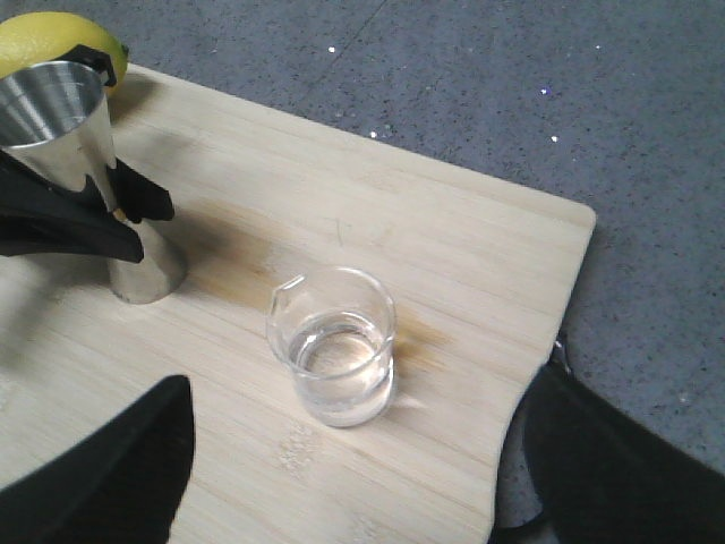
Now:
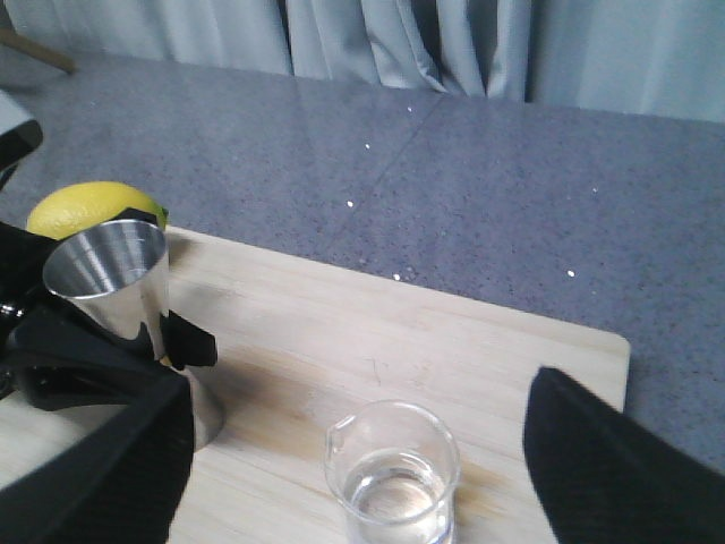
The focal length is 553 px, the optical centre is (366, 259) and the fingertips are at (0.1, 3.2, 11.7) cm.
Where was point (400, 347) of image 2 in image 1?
[365, 208]
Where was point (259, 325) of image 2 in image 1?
[224, 179]
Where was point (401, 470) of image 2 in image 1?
[348, 326]
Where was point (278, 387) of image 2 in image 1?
[240, 242]
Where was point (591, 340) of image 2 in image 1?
[559, 210]
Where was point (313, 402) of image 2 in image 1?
[274, 259]
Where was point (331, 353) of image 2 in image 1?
[296, 211]
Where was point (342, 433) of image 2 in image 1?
[288, 294]
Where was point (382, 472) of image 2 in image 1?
[329, 328]
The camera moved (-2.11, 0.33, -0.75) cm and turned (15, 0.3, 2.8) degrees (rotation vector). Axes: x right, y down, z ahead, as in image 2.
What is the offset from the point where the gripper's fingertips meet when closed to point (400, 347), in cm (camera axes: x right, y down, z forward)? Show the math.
Match in image 1: (365, 208)
Lens distortion: small
With the camera's turn undone = (365, 208) rotated by (-15, -0.3, -2.8) degrees = (363, 354)
Parallax in x = 363 - 400 = -37 px
Pixels from centre = 363 - 366 = -3 px
Depth = (focal length * move right - pixels from centre * move ahead) / parallax = (553 * (-2.11) - (-3) * (-0.75)) / (-37) = (-1166.83 - 2.25) / (-37) = -1169.08 / (-37) = 31.6 cm
Right of the camera = (x - centre x) * depth / focal length = (400 - 366) * 31.6 / 553 = 1.9 cm
Down from the camera = (y - centre y) * depth / focal length = (347 - 259) * 31.6 / 553 = 5.0 cm
From the fingertips = (right, down, depth) - fingertips = (1.9, 5.0, 31.6) - (0.1, 3.2, 11.7) = (1.8, 1.8, 19.9) cm
Between the fingers? no
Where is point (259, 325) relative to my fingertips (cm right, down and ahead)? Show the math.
Match in image 1: (224, 179)
Lens distortion: small
With the camera's turn undone = (224, 179) rotated by (-15, -0.3, -2.8) degrees = (221, 332)
Parallax in x = 221 - 259 = -38 px
Pixels from centre = 221 - 366 = -145 px
Depth = (focal length * move right - pixels from centre * move ahead) / parallax = (553 * (-2.11) - (-145) * (-0.75)) / (-38) = (-1166.83 - 108.75) / (-38) = -1275.58 / (-38) = 33.6 cm
Right of the camera = (x - centre x) * depth / focal length = (259 - 366) * 33.6 / 553 = -6.5 cm
Down from the camera = (y - centre y) * depth / focal length = (325 - 259) * 33.6 / 553 = 4.0 cm
From the fingertips = (right, down, depth) - fingertips = (-6.5, 4.0, 33.6) - (0.1, 3.2, 11.7) = (-6.6, 0.8, 21.9) cm
Between the fingers? no
